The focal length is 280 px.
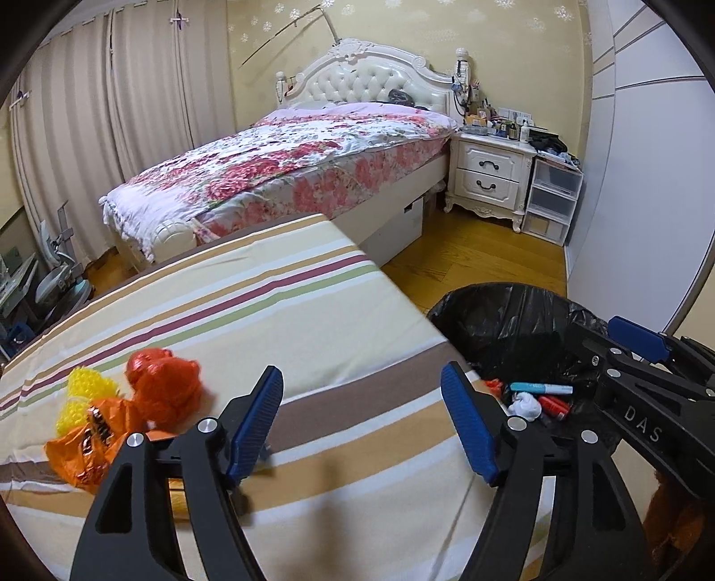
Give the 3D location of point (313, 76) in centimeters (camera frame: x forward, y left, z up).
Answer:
(186.0, 43.6, 204.3)

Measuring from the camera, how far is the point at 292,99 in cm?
212.0

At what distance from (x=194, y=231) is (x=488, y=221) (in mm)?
1699

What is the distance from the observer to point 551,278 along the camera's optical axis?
1183 mm

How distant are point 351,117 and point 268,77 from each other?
1.722 m

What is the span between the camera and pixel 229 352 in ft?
0.620

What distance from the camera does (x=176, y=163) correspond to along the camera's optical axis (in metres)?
1.028

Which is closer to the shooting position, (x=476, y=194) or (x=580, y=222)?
(x=580, y=222)

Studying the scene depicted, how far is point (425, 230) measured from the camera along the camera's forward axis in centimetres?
154.7

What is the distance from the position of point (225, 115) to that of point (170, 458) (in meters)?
3.337

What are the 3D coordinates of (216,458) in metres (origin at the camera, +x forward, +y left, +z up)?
(0.061, 0.042, -0.045)

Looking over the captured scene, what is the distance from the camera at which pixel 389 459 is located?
129mm

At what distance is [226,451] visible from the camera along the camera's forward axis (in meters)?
0.064

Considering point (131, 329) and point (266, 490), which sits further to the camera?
point (131, 329)

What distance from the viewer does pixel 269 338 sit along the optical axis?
0.197 metres

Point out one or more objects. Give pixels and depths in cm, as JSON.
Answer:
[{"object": "striped bench", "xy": [268, 304], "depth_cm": 22.6}]

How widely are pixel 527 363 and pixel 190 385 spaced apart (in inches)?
14.80

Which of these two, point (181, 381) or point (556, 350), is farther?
point (556, 350)
